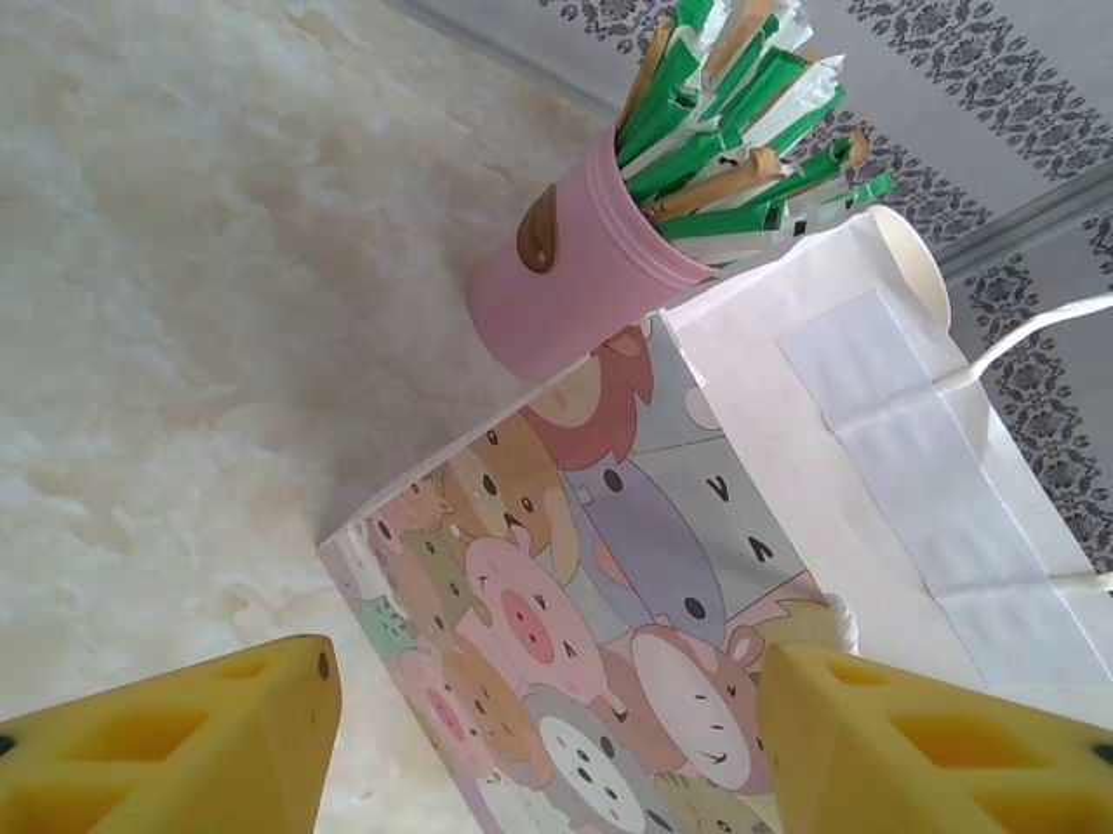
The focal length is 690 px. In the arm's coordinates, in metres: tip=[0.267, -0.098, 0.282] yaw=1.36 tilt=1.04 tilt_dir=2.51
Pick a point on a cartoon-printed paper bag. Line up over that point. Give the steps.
Cartoon-printed paper bag: at (574, 589)
Spot straight below the gripper: (193, 722)
Offset right in the image: about 0.062 m
Offset up in the image: about 0.032 m
Image right, in the arm's axes = (cos(yaw), sin(yaw)) = (cos(1.36), sin(1.36)) = (0.209, 0.978)
Image up, in the arm's axes = (-sin(yaw), cos(yaw)) = (-0.978, 0.209)
Move = offset right * image right + offset up * image up = 0.062 * (0.209, 0.978) + 0.032 * (-0.978, 0.209) = (-0.018, 0.067) m
Target = tip + move = (0.267, -0.098) + (-0.018, 0.067) = (0.249, -0.031) m
Distance to move = sqrt((-0.018)^2 + 0.067^2) = 0.069 m
Lined up before moving (within 0.02 m)? 0.069 >= 0.02, so no
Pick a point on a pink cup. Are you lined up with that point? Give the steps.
Pink cup: at (600, 273)
Spot straight below the gripper: (193, 722)
Offset right in the image: about 0.135 m
Offset up in the image: about 0.222 m
Image right, in the arm's axes = (cos(yaw), sin(yaw)) = (cos(1.36), sin(1.36)) = (0.209, 0.978)
Image up, in the arm's axes = (-sin(yaw), cos(yaw)) = (-0.978, 0.209)
Move = offset right * image right + offset up * image up = 0.135 * (0.209, 0.978) + 0.222 * (-0.978, 0.209) = (-0.189, 0.178) m
Target = tip + move = (0.267, -0.098) + (-0.189, 0.178) = (0.078, 0.080) m
Distance to move = sqrt((-0.189)^2 + 0.178^2) = 0.260 m
Lined up (within 0.02 m)? 0.260 >= 0.02, so no
